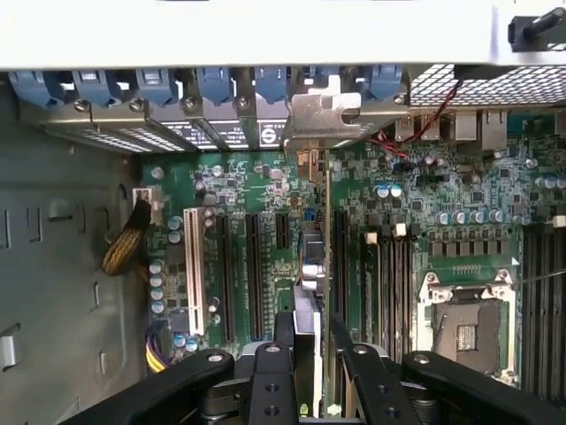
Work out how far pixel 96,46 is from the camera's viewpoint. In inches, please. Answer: 3.4 in
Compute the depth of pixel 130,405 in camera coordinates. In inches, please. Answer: 3.1 in
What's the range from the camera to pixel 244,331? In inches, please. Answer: 9.8 in
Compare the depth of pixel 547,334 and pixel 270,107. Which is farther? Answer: pixel 547,334
